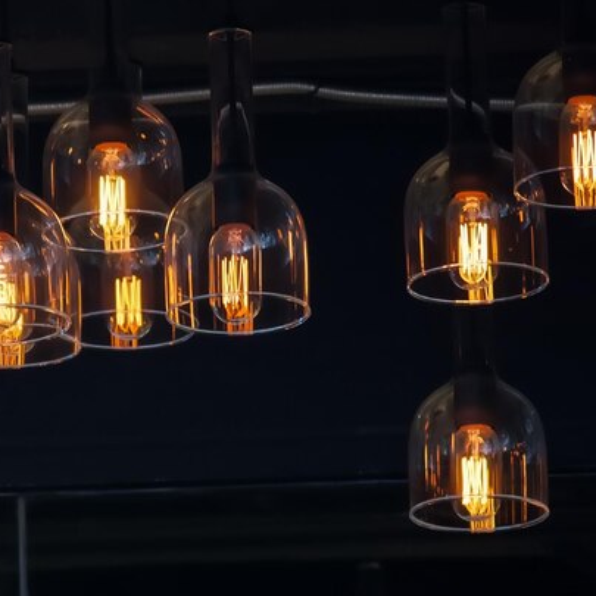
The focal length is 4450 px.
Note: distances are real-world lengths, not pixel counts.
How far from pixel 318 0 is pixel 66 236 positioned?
2052mm

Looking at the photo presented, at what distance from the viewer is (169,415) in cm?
812

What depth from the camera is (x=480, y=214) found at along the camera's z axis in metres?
5.34

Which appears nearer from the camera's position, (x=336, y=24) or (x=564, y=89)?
(x=564, y=89)

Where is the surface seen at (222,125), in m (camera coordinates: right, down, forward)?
(-0.09, -0.20, 5.17)

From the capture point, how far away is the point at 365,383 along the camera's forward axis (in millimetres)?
8091

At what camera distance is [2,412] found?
8109mm

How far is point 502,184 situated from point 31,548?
292 centimetres

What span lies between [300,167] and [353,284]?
246 mm

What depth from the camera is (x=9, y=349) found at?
211 inches

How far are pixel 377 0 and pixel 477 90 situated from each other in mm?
1889

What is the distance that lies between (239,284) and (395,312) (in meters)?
3.01

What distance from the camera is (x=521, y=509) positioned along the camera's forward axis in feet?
19.8

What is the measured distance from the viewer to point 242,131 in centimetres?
517

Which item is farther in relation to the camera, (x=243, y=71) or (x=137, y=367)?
(x=137, y=367)

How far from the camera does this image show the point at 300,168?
8.06 m

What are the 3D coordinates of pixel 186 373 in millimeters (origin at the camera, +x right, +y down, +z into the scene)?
(-204, 137, 8120)

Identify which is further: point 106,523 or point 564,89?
point 106,523

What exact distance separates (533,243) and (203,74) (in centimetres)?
238

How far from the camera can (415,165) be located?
26.6 feet

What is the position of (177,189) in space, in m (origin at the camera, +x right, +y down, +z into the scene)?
(-0.14, -0.13, 5.29)
